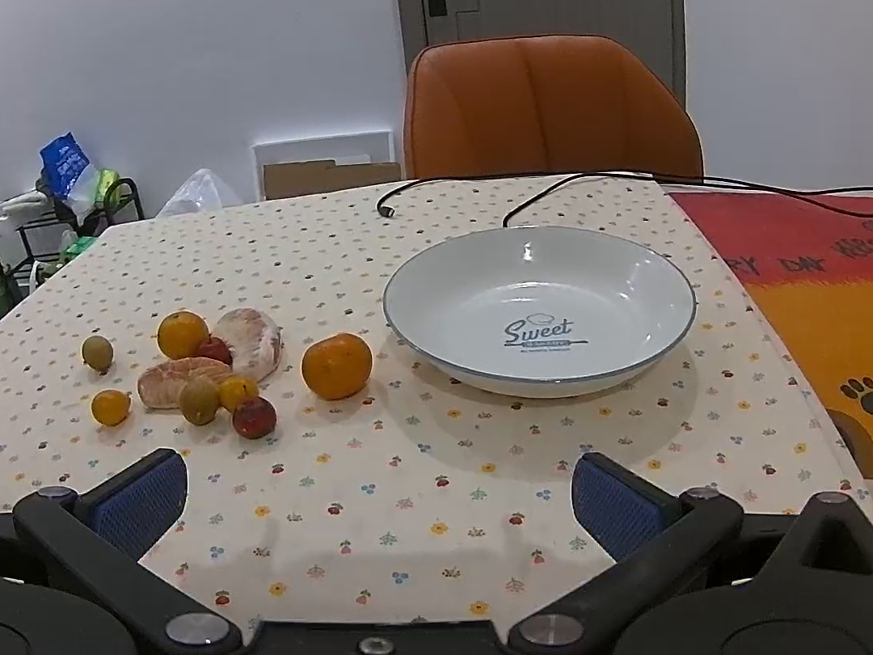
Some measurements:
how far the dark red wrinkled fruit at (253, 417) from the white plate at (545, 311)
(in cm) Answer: That's roughly 21.6 cm.
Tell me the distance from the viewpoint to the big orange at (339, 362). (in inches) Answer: 14.1 in from the camera.
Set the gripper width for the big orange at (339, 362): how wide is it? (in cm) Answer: 4.4 cm wide.
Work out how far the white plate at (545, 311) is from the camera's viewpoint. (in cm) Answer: That's 42.0 cm.
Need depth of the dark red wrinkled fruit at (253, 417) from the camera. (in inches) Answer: Roughly 13.5 in from the viewpoint.
